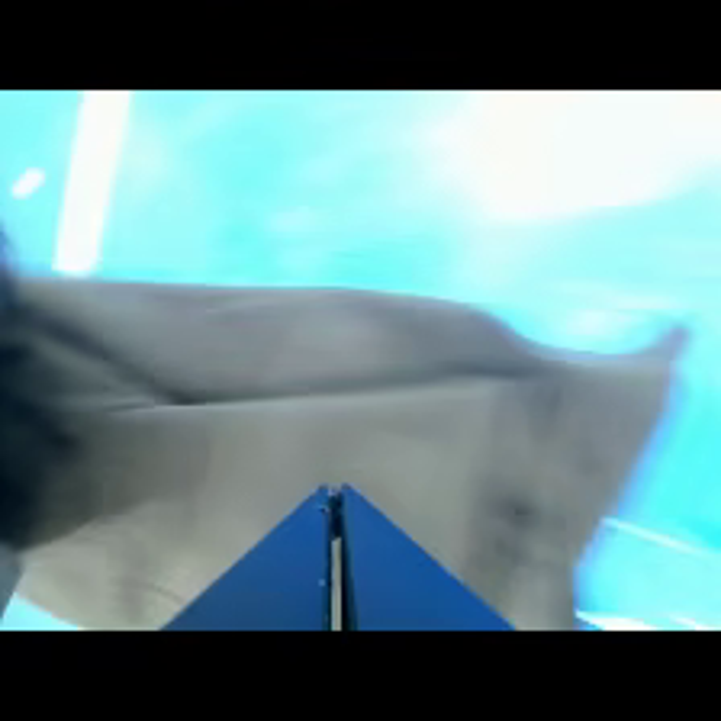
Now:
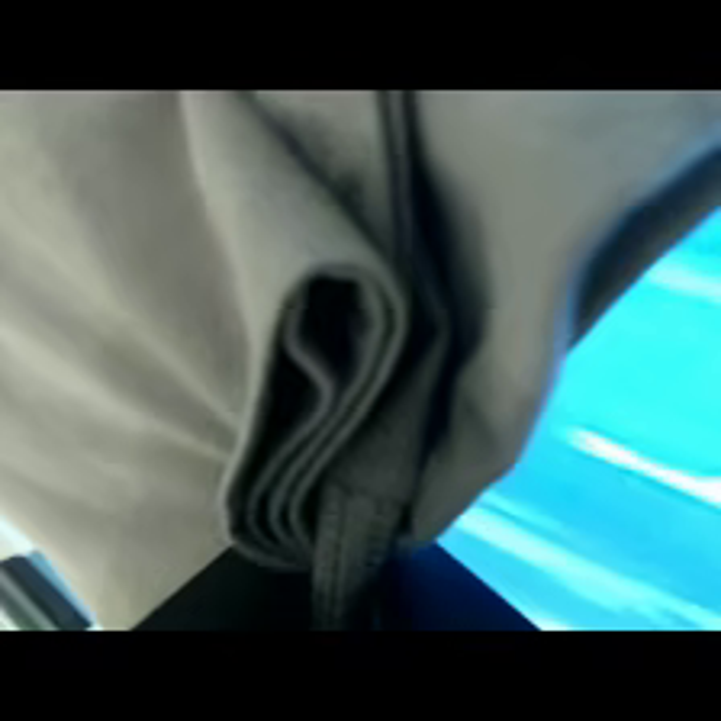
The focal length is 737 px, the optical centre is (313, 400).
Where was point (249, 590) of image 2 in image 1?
on the gripper
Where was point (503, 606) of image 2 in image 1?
on the gripper
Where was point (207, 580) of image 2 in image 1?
on the gripper
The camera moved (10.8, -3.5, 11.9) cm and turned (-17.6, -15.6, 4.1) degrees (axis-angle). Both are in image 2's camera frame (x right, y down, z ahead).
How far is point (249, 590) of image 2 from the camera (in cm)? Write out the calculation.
In image 1: it moves with the camera, so can't triangulate
Depth by eye ≈ 11.1 cm
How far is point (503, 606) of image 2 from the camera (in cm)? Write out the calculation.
In image 1: it moves with the camera, so can't triangulate
Depth by eye ≈ 10.6 cm
